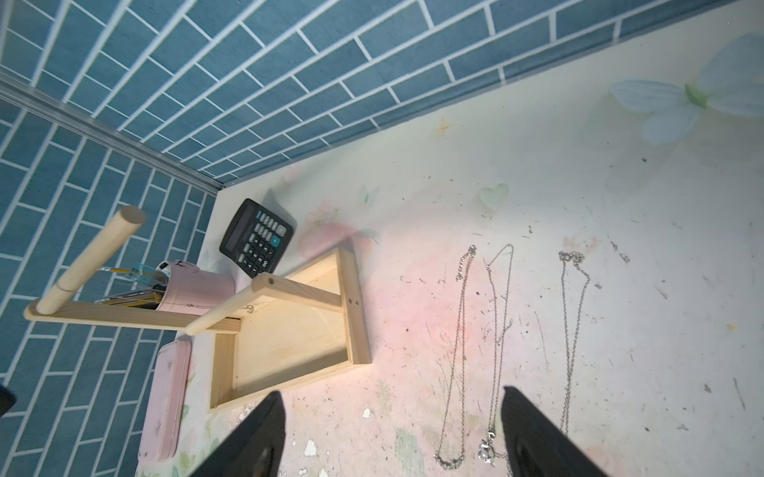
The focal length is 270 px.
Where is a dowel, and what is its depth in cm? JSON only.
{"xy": [128, 219], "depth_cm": 23.5}
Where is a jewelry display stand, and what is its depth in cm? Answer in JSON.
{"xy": [287, 328], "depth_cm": 44.3}
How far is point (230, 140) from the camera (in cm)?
58.7
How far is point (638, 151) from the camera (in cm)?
26.2
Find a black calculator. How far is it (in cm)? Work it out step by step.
Location: (258, 235)
Endpoints: (239, 266), (272, 212)
Size in pixels = √((272 − 239)² + (266 − 212)²) = 63 px
True size ≈ 12.0 cm
Depth = focal length × true size ÷ size in pixels = 270 × 12.0 ÷ 63 = 51.4 cm
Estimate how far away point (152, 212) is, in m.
0.66
